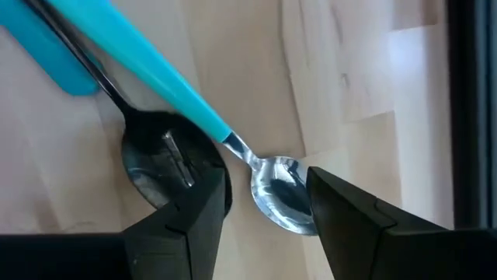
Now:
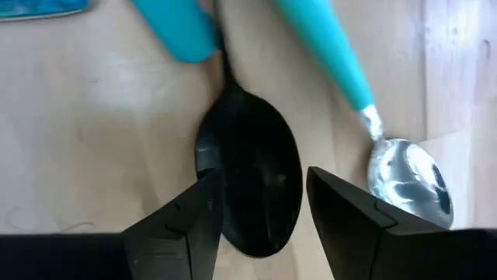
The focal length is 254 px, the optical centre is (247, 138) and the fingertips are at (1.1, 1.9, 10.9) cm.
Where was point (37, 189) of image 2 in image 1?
out of view
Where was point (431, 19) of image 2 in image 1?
[292, 59]
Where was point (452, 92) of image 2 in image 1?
[322, 116]
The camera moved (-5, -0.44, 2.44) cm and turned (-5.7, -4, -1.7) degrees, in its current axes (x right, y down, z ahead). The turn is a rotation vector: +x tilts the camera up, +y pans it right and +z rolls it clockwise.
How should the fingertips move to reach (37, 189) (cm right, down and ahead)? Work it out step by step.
Match in image 1: out of view, so can't triangulate
Depth ~ 10.4 cm
Right of the camera = (x - centre x) * depth / focal length = (37 - 247) * 10.4 / 254 = -8.6 cm
Down from the camera = (y - centre y) * depth / focal length = (189 - 138) * 10.4 / 254 = 2.1 cm
Offset = (right, down, depth) - fingertips = (-8.6, 2.1, 10.4) - (1.1, 1.9, 10.9) = (-9.7, 0.2, -0.5) cm
Between the fingers? no
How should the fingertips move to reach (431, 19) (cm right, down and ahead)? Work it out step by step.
Match in image 1: (292, 59)
Lens distortion: small
With the camera's turn undone = (292, 59) rotated by (5.7, 4, 1.7) degrees = (315, 31)
Disparity in x = 315 - 431 = -116 px
Pixels from centre = 315 - 247 = 68 px
Depth = (focal length * move right - pixels from centre * move ahead) / disparity = (254 * (-5) - 68 * 2.44) / (-116) = (-1270 - 165.92) / (-116) = -1435.92 / (-116) = 12.4 cm
Right of the camera = (x - centre x) * depth / focal length = (431 - 247) * 12.4 / 254 = 9.0 cm
Down from the camera = (y - centre y) * depth / focal length = (19 - 138) * 12.4 / 254 = -5.8 cm
Offset = (right, down, depth) - fingertips = (9.0, -5.8, 12.4) - (1.1, 1.9, 10.9) = (7.9, -7.7, 1.5) cm
Between the fingers? no
